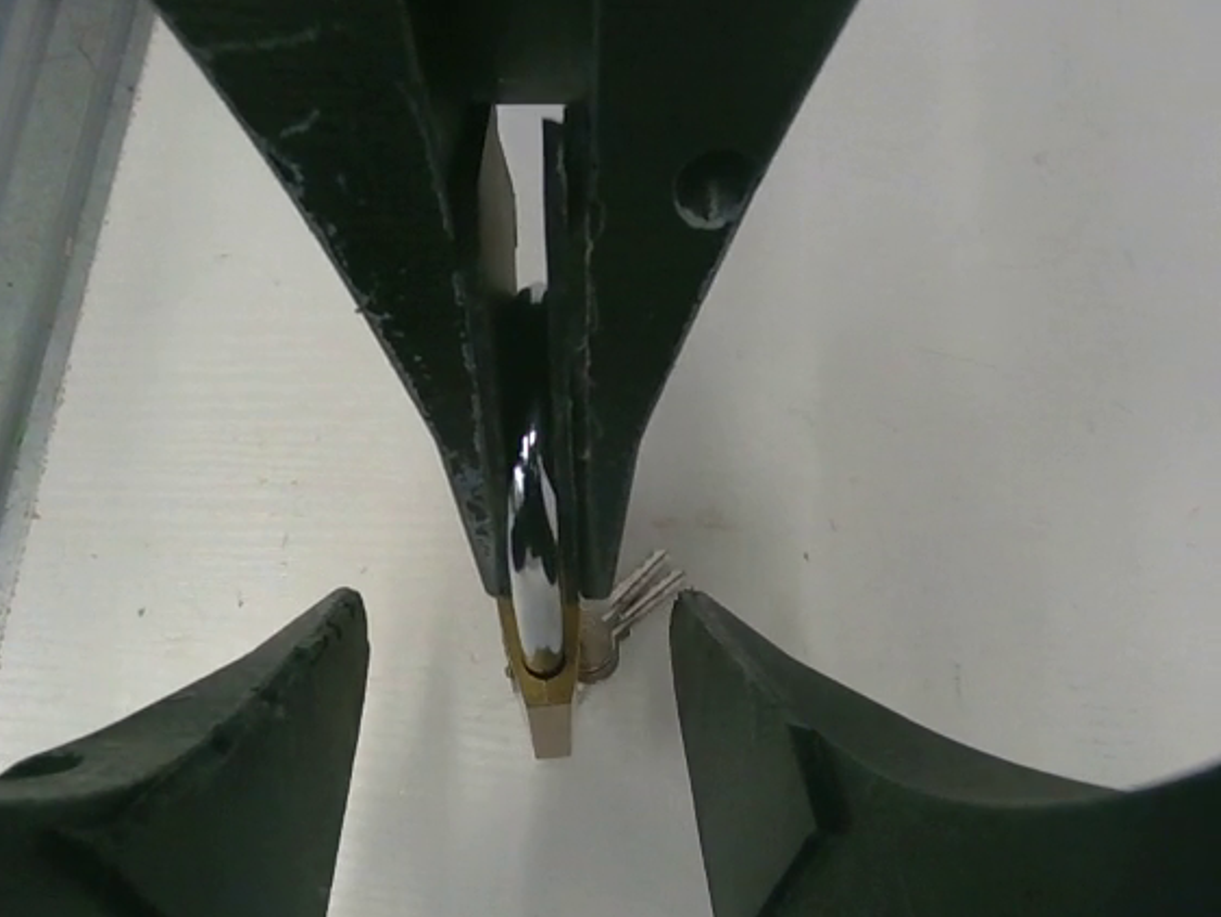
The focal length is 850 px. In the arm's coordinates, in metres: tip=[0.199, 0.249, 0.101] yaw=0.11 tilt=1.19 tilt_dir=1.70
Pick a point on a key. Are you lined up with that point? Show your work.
Key: pixel (637, 594)
Going straight down, the gripper lands at: (520, 610)
Error right in the picture ≈ 0.027 m
Error up in the picture ≈ 0.021 m
Picture right, in the arm's axes = (cos(yaw), sin(yaw)) = (cos(0.11), sin(0.11)) = (0.994, 0.110)
Picture up, in the arm's axes = (-sin(yaw), cos(yaw)) = (-0.110, 0.994)
Move = error right × picture right + error up × picture up = 0.027 × (0.994, 0.110) + 0.021 × (-0.110, 0.994) = (0.025, 0.024) m
New position = tip + move = (0.199, 0.249) + (0.025, 0.024) = (0.224, 0.273) m
Distance to move = √(0.025² + 0.024²) = 0.035 m
Lined up (within 0.02 m)? 0.035 ≥ 0.02, so no
